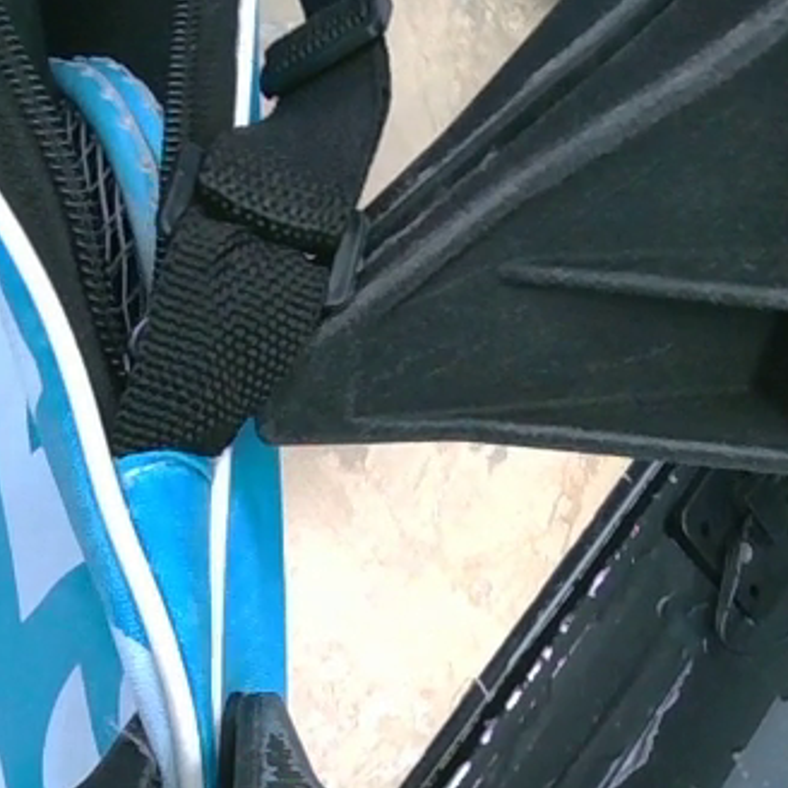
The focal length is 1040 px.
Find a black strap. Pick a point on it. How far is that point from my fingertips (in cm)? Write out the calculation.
Where the fingertips would meet: pixel (225, 718), depth ≈ 14.8 cm
Black strap: pixel (260, 222), depth ≈ 12.1 cm
Forward = object depth - fingertip depth = 12.1 - 14.8 = -2.7 cm
Right of the fingertips ≈ 0.6 cm
Down from the fingertips ≈ -6.2 cm
Total distance = √(forward² + right² + down²) = √((-2.7)² + 0.6² + (-6.2)²) = 6.8 cm
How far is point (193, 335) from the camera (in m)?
0.122
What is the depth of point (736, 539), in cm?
48.0
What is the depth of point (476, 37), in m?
0.458
